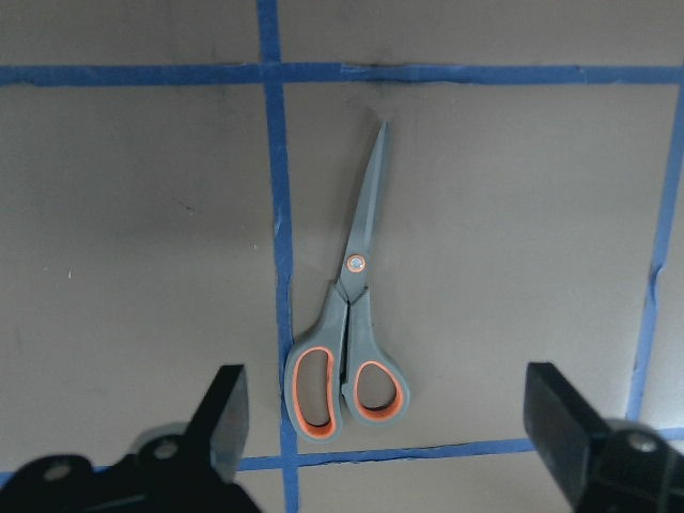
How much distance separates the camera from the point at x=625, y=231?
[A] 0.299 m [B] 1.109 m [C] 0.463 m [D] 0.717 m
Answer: [A] 0.299 m
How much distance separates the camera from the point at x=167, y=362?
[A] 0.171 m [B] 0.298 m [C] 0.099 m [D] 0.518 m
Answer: [B] 0.298 m
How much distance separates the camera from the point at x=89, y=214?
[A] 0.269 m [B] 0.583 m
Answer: [A] 0.269 m
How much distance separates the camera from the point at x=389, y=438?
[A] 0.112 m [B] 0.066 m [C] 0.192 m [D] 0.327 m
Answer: [D] 0.327 m
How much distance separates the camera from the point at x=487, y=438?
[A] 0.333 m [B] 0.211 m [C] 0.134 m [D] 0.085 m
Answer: [A] 0.333 m
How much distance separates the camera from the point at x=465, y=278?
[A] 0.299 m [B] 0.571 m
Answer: [A] 0.299 m
